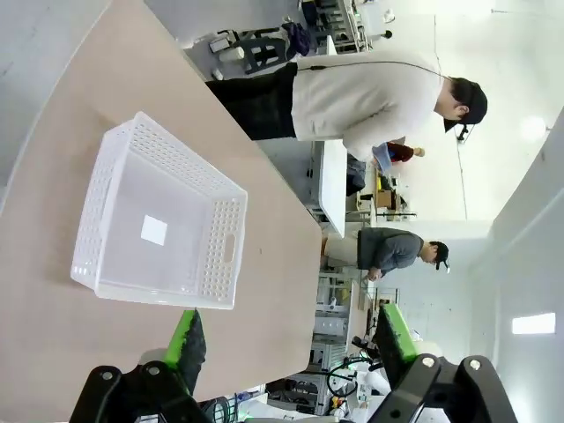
* **point (385, 19) distance from lens:** 10.2 feet
* **point (396, 349) distance from lens:** 0.3 feet
* **the basket located at (159, 219) distance from lens:** 1.5 feet
* **point (486, 296) distance from lens:** 11.6 feet
* **point (350, 305) distance from lens:** 8.2 feet
* **point (455, 318) distance from lens:** 12.6 feet
* **direct distance the basket located at (159, 219)–point (396, 349):** 1.4 feet
* **depth of point (77, 315):** 1.0 feet
